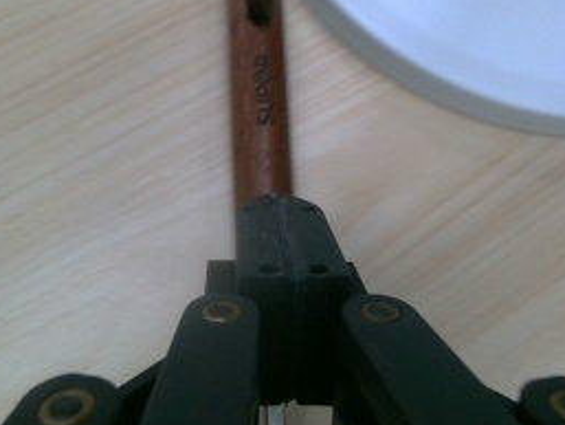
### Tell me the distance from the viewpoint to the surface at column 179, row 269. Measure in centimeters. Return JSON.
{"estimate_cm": 14.0}

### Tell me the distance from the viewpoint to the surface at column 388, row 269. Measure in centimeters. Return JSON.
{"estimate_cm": 14.8}

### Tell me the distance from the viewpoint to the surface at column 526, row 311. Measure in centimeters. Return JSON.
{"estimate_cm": 15.1}

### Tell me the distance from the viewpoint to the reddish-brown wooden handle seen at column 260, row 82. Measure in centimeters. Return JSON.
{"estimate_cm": 14.4}

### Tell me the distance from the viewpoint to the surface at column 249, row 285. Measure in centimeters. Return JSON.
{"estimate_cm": 8.1}

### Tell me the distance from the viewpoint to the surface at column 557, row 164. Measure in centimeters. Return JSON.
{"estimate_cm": 16.1}

